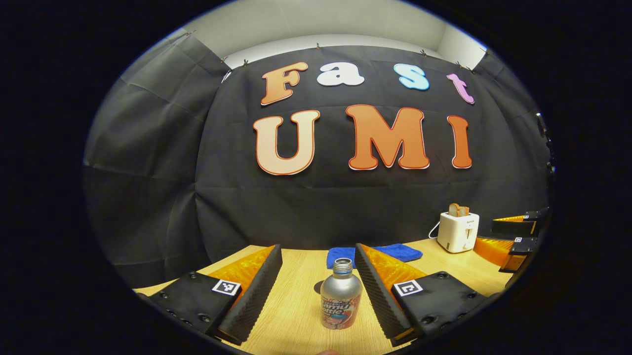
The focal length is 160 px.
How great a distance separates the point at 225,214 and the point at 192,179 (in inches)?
10.45

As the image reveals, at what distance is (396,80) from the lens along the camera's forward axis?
0.598 metres

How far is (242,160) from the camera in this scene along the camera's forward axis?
0.664m

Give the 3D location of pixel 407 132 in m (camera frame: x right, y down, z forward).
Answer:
(0.394, -0.240, 0.583)

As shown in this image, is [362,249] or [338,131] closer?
[362,249]

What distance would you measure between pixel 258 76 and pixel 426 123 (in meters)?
0.946

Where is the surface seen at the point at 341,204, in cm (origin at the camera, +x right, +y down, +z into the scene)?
(9.5, 10.6, 60.6)

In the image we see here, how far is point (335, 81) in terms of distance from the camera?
612mm

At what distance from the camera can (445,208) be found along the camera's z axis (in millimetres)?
537

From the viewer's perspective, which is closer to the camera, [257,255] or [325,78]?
[257,255]

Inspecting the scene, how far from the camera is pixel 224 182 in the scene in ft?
2.155

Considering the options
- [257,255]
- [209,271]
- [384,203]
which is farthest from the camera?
[384,203]

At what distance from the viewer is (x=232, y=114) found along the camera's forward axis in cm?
67.6

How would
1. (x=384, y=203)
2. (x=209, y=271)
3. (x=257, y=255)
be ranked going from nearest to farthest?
1. (x=257, y=255)
2. (x=209, y=271)
3. (x=384, y=203)

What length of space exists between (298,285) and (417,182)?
0.636 meters

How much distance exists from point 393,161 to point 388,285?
0.603 meters

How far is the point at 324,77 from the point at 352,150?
1.461 ft

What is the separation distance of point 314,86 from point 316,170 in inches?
18.12

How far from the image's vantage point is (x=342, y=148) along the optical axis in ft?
1.985

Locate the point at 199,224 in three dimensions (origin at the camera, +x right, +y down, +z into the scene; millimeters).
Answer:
(-600, 253, 617)

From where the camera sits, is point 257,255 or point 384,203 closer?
point 257,255

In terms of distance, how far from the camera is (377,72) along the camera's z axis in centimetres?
59.9

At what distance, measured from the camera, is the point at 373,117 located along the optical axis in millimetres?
593
